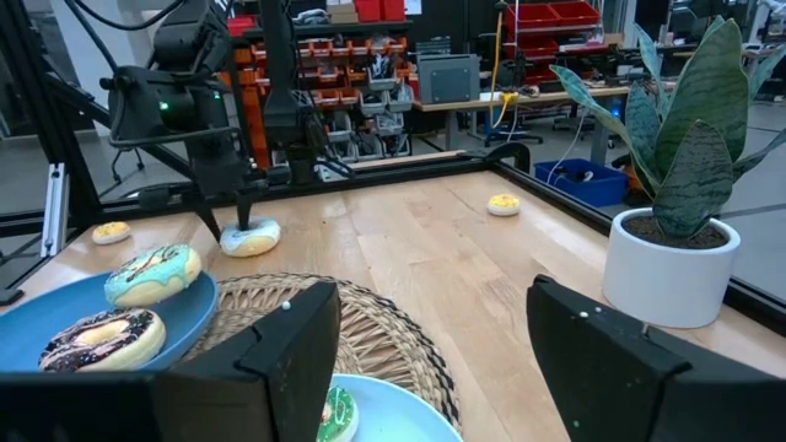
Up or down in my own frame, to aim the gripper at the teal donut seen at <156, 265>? It's down.
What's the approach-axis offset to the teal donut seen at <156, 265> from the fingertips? Around 22.7 cm to go.
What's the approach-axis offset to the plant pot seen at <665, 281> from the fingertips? Around 19.5 cm to go.
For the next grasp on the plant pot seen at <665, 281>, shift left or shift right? Right, that's it.
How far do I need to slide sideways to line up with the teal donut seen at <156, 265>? I'd say 23.0 cm to the left.
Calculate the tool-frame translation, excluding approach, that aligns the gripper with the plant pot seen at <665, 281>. The gripper should go 21.2 cm to the right and 10.4 cm down.
